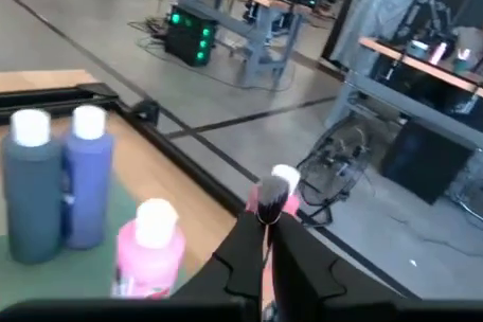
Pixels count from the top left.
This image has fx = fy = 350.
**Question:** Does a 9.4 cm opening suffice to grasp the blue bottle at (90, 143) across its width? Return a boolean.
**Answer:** True

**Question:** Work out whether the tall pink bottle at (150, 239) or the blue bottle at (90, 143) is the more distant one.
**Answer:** The blue bottle.

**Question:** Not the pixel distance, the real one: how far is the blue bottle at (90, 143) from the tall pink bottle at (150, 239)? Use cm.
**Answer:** About 13.8 cm.

